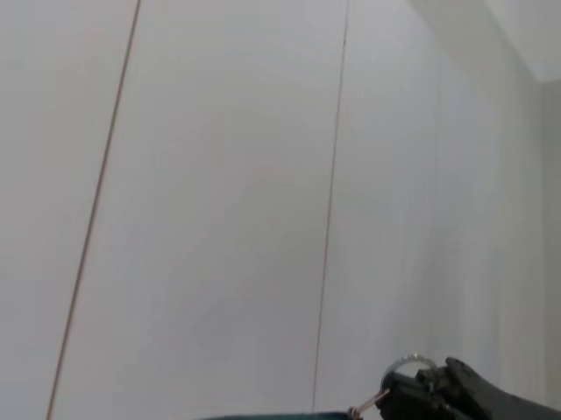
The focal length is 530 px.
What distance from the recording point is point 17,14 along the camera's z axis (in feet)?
1.576

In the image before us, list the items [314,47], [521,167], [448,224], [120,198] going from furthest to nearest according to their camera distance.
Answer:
[521,167], [448,224], [314,47], [120,198]

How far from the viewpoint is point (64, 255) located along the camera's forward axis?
0.491 m

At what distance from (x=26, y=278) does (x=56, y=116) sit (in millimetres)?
151

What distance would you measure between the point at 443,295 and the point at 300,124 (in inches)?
20.90

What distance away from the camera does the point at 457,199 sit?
1.208 m

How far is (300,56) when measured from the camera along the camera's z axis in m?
0.810

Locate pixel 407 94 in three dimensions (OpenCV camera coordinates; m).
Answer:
(0.265, -0.237, 1.075)

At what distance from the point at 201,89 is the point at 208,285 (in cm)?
23.6

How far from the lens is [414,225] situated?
40.71 inches

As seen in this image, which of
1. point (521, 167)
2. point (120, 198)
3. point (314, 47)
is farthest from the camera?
point (521, 167)

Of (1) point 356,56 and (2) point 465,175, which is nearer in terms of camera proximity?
(1) point 356,56

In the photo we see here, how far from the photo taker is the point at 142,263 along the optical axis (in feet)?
1.823

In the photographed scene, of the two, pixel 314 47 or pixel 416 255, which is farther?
pixel 416 255

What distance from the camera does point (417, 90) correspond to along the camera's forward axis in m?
1.113

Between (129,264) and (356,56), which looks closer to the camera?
(129,264)

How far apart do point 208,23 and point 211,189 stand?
210 millimetres

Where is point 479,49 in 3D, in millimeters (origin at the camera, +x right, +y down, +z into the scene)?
(547, -437, 1438)

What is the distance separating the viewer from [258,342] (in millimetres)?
675

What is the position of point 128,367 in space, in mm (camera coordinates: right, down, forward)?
(-145, 154, 532)

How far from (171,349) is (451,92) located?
37.66 inches

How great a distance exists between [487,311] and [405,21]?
695 millimetres

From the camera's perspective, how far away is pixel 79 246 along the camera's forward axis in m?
0.503
